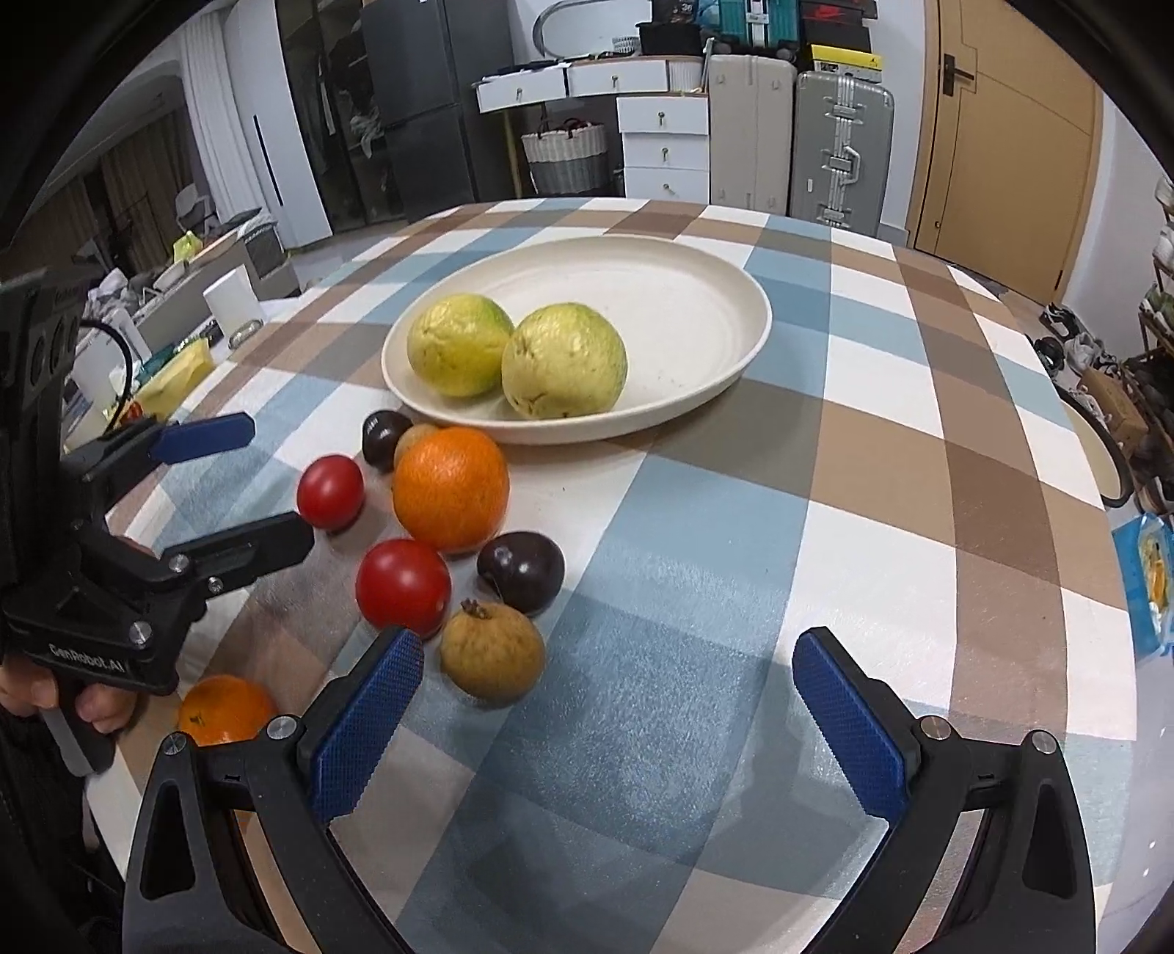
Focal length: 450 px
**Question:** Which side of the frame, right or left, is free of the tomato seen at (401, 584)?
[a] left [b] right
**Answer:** b

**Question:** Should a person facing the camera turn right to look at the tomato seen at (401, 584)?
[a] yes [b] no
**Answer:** a

